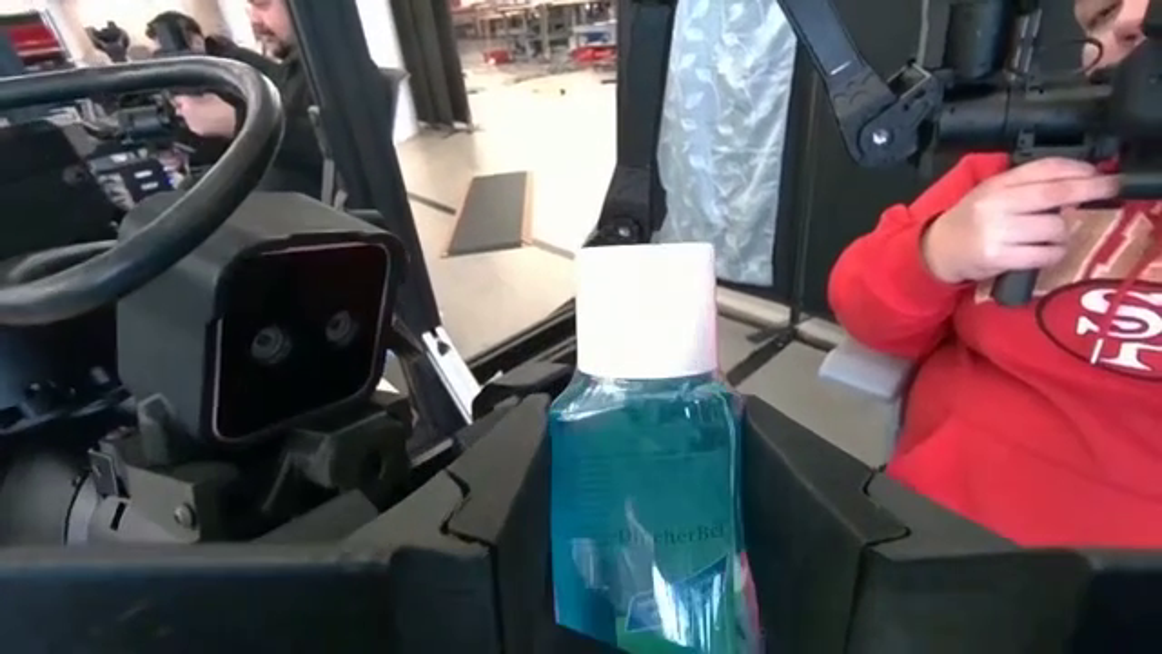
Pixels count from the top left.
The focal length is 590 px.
[request] For a 2.2 inches opening, is the white cap at [647, 307] narrow enough?
[reply] yes
[request] If I drew a straight line from the blue bottle at [650, 580] to the white cap at [647, 307], how long would it be? Reply in plain English.
[reply] Close to 1.6 inches.
[request] Estimate how far from the lens the blue bottle at [650, 580] is. Reply in plain English.
[reply] It's 3.4 inches away.
